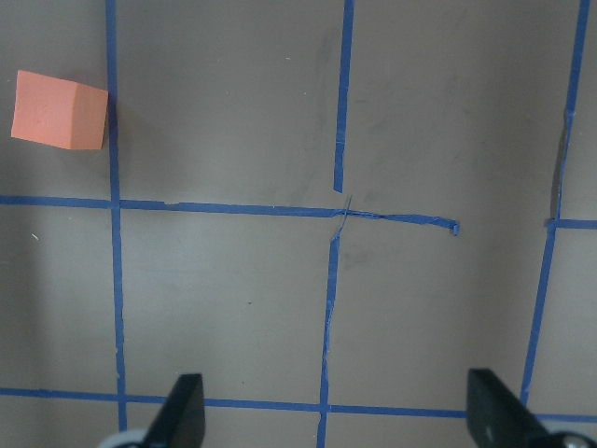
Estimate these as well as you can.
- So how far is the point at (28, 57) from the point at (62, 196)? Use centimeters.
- 14.8 centimeters
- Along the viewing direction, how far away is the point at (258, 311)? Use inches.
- 19.7 inches
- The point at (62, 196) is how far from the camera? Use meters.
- 0.479 meters
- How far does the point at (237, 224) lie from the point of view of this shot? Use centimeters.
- 48.2 centimeters
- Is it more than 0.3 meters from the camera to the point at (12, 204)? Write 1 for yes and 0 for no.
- 1
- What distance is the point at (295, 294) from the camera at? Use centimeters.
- 49.7 centimeters
